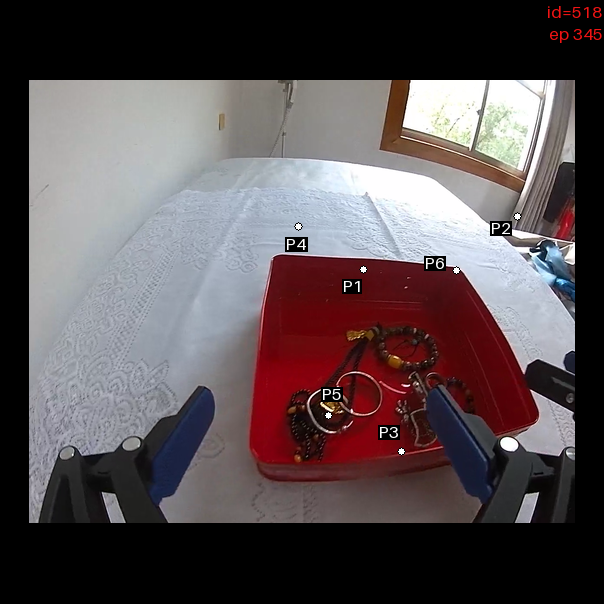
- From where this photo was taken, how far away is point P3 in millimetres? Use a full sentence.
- The distance from the camera to point P3 is 203 millimeters.
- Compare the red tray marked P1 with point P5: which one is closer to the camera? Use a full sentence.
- Between the red tray marked P1 and point P5, the one more in the foreground is point P5.
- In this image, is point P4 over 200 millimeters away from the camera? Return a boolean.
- True
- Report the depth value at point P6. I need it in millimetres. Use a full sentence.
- Point P6 is at a depth of 313 millimeters.
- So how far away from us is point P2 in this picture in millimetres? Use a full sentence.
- The distance from the camera to point P2 is 1748 millimeters.
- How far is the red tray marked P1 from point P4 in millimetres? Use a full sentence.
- The red tray marked P1 and point P4 are 237 millimeters apart.
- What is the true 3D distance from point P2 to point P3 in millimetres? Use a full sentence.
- Taking depth into account, point P2 and point P3 are 2594 millimeters apart.
